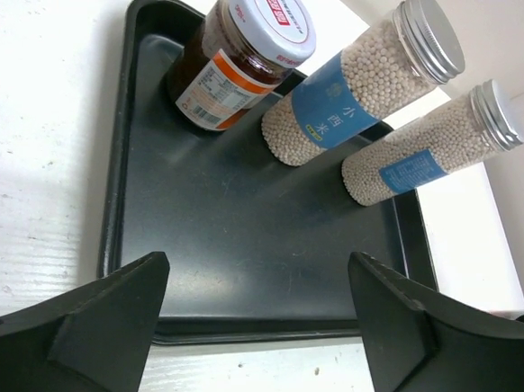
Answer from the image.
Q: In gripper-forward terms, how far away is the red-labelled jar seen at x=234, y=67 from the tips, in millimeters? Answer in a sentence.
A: Depth-wise, along the approach, the red-labelled jar seen at x=234, y=67 lies in front of the fingers by 119 millimeters.
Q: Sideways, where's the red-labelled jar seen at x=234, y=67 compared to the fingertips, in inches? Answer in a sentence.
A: The lateral move that lines the hand up with the red-labelled jar seen at x=234, y=67 is 0.6 inches to the left.
